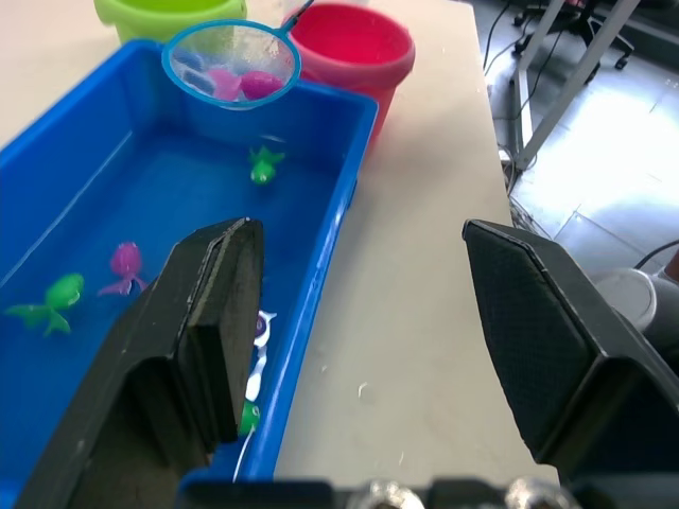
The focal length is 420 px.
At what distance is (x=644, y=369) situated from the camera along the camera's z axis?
53 millimetres

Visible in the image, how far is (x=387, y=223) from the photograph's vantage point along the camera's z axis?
0.35 metres

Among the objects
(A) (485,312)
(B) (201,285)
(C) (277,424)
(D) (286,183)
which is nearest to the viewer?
(B) (201,285)

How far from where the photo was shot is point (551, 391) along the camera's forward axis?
6.3 cm

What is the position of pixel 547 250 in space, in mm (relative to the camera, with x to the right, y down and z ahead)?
(36, 0, 71)

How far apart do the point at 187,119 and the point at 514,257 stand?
1.039 ft

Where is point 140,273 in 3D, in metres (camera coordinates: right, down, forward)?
(-0.129, 0.013, 0.270)

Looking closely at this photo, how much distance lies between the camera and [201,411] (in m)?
0.06

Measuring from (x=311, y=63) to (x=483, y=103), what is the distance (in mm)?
285

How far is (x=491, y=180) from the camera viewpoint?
41.4cm

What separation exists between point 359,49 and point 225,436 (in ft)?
1.24

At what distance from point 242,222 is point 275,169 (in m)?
0.26

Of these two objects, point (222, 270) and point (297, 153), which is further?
point (297, 153)

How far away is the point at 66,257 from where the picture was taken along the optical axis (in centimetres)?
26.4

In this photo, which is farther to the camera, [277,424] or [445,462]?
[445,462]

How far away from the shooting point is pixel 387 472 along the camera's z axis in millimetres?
236

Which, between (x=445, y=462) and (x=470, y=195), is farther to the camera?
(x=470, y=195)

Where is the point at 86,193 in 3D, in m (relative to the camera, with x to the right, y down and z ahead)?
(-0.172, -0.040, 0.282)

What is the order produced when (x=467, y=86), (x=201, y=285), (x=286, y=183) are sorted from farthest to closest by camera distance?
1. (x=467, y=86)
2. (x=286, y=183)
3. (x=201, y=285)

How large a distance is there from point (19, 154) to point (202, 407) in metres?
0.25

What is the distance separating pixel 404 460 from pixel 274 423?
0.10m

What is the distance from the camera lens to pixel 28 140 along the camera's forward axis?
23.7 centimetres

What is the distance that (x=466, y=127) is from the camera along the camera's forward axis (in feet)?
1.52
